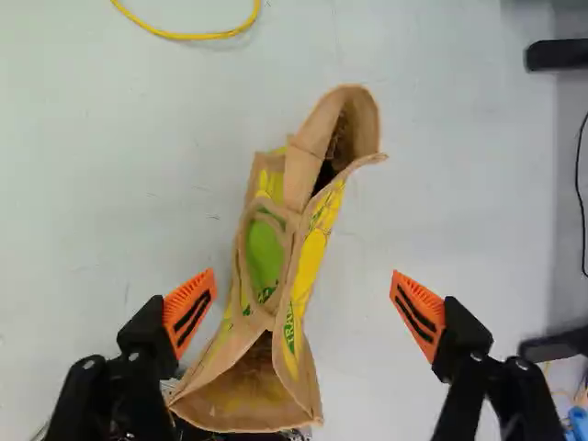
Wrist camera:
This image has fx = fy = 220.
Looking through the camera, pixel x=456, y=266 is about 0.635 m away.
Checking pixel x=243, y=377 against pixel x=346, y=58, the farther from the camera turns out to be pixel x=346, y=58.
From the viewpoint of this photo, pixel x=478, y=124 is 0.566 m away.
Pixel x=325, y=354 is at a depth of 0.644 m.
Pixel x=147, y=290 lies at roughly 0.561 m from the camera.
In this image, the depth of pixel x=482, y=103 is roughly 0.557 m.
